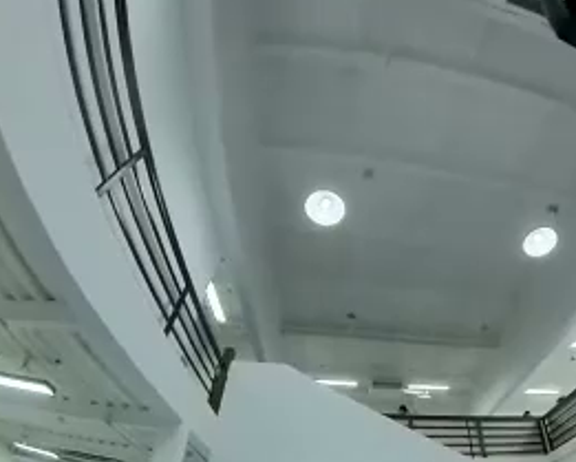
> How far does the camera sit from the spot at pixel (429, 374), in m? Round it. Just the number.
7.6
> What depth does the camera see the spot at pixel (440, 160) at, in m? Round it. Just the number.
4.8
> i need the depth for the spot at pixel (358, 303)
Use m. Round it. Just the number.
6.7
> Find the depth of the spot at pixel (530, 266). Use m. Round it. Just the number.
5.3
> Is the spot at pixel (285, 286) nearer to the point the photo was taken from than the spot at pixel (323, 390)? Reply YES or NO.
NO
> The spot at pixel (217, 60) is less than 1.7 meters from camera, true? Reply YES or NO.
NO
